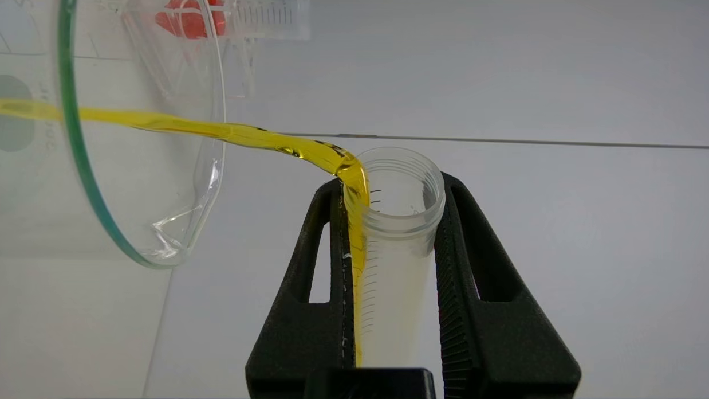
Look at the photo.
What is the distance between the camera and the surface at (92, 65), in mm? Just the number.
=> 223
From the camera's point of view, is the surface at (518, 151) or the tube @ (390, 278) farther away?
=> surface at (518, 151)
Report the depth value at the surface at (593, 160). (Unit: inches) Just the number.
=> 16.1
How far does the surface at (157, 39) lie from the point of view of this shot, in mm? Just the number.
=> 274
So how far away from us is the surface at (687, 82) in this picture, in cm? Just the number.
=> 46.1
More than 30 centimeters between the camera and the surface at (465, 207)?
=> No
